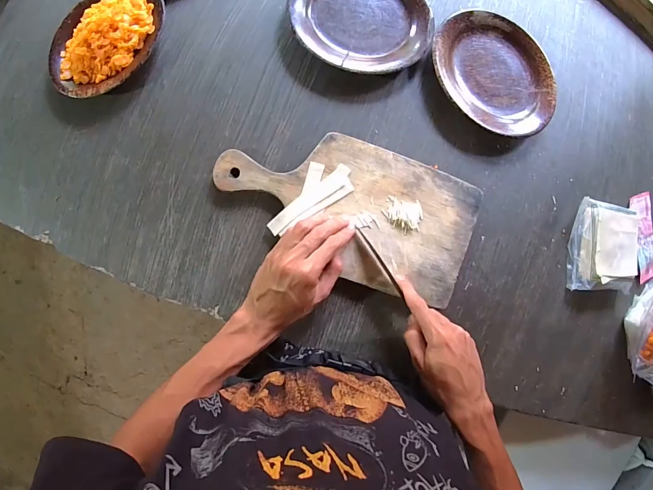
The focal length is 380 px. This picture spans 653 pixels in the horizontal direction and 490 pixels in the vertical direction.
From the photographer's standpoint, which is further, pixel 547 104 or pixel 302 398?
pixel 547 104

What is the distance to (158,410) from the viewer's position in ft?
1.13

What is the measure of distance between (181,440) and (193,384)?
0.379ft

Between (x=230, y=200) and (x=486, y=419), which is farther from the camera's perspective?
(x=230, y=200)

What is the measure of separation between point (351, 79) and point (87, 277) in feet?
4.70

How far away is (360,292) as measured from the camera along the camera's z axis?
456 millimetres

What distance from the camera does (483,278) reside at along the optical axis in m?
0.47

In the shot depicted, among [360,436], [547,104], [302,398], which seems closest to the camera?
[360,436]

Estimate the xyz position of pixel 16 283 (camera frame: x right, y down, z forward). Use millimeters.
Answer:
(-1532, 172, 1386)

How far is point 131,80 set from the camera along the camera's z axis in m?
0.42

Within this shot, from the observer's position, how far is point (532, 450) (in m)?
0.60

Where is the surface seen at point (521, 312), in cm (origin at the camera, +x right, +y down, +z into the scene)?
(27.9, 9.2, 47.8)

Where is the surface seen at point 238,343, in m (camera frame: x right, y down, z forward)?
(-0.096, 0.106, 0.391)

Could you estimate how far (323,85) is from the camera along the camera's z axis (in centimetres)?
44.4

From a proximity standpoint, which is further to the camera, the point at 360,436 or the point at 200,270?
the point at 200,270

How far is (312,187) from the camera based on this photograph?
0.43 m

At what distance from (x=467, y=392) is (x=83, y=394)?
5.658 feet

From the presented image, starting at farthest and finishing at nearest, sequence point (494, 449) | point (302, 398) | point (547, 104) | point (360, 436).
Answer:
point (547, 104)
point (494, 449)
point (302, 398)
point (360, 436)

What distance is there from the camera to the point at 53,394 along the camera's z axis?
4.498 feet

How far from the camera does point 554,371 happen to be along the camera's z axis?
48.8cm

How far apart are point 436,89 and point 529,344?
379 mm

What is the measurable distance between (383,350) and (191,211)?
29.3 centimetres

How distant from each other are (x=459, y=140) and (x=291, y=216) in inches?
9.53
